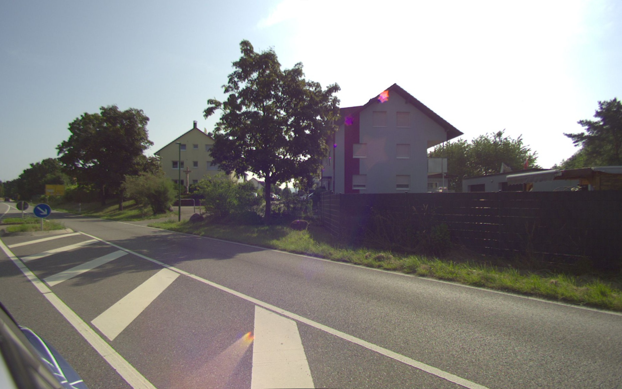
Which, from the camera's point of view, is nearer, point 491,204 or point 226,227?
point 491,204

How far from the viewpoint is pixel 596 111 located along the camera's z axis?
3915cm

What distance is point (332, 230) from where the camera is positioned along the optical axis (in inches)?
522

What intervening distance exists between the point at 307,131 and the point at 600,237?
12.0m

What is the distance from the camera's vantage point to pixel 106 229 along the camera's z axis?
16620 millimetres

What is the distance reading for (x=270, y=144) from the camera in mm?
14091

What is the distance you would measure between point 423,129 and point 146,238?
23524mm

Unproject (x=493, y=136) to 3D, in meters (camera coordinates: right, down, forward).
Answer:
(28.95, -8.53, 50.05)

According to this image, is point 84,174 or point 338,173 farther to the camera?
point 84,174

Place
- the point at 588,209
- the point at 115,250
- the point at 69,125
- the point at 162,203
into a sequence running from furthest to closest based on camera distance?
the point at 69,125
the point at 162,203
the point at 115,250
the point at 588,209

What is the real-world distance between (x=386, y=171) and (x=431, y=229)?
1898 cm

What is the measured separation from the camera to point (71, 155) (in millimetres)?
31608

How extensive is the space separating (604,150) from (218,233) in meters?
49.6

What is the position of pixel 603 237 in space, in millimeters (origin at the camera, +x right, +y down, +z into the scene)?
(6236, 894, 6778)

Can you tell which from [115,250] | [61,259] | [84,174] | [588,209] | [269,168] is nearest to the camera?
[588,209]

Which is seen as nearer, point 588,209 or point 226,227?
point 588,209

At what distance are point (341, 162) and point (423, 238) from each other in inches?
739

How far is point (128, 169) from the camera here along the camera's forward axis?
3047cm

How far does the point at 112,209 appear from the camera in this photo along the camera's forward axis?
32.9 m

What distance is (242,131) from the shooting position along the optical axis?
45.2 feet

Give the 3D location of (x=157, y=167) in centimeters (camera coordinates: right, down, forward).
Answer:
(-1453, -245, 3169)

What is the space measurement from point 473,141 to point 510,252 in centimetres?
5177

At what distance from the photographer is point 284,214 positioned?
1683 centimetres
